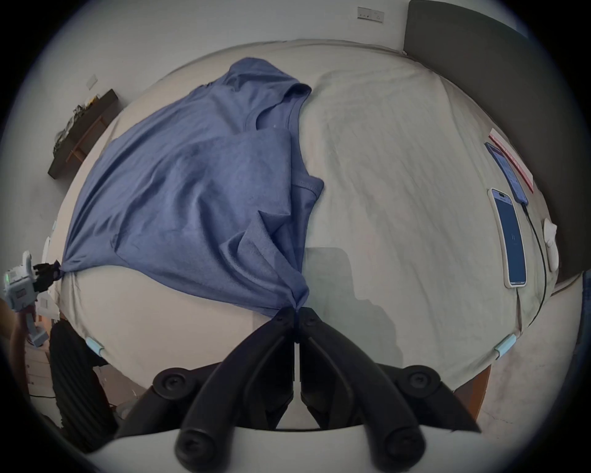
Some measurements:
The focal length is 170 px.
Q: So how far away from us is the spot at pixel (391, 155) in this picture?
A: About 0.176 m.
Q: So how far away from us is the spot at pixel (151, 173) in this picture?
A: About 0.194 m.
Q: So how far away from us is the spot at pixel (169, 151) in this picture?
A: About 0.208 m.
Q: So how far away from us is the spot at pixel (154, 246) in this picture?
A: About 0.150 m.
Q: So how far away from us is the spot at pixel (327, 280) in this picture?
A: About 0.139 m.
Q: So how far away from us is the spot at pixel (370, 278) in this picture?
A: About 0.134 m.
